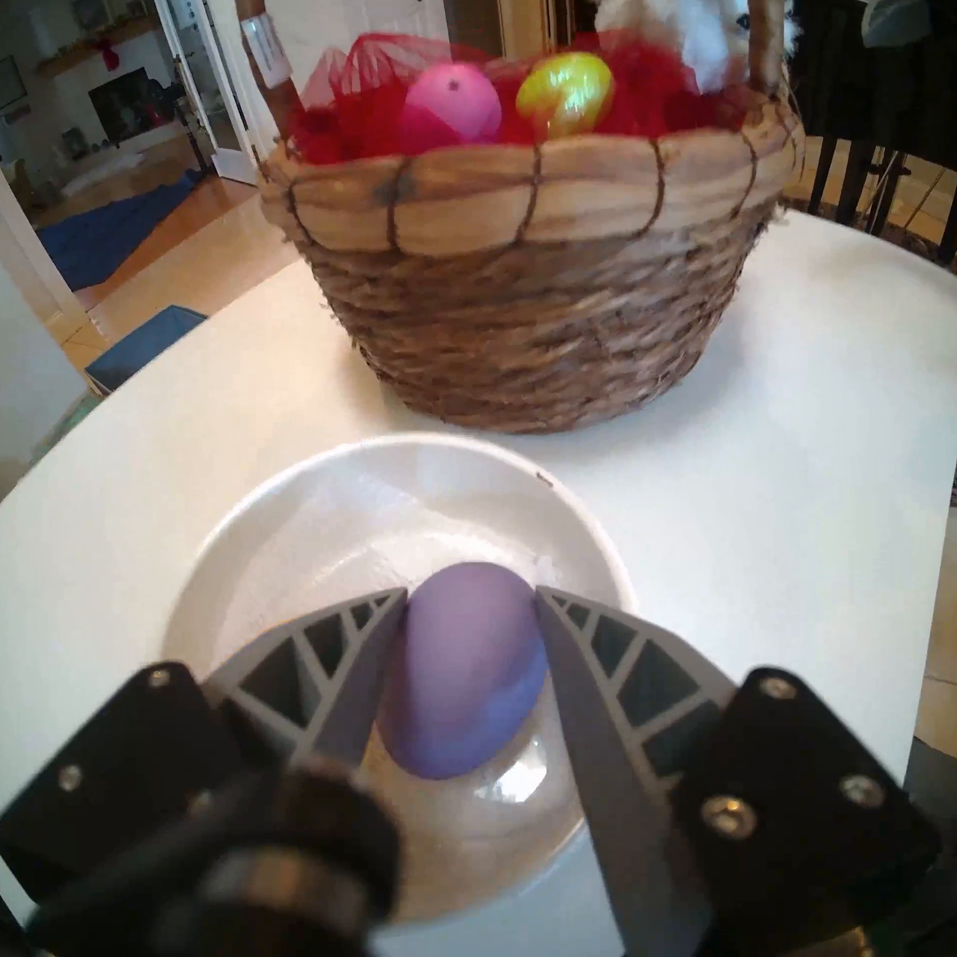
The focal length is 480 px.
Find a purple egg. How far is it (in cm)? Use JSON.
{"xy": [465, 665], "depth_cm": 11.4}
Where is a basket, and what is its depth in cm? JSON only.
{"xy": [532, 298], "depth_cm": 16.3}
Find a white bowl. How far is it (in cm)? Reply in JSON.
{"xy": [249, 554], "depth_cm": 16.2}
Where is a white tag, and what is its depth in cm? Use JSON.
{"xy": [264, 50], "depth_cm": 18.2}
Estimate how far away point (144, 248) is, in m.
2.642
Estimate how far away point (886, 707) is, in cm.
13.6
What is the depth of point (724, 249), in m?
0.164
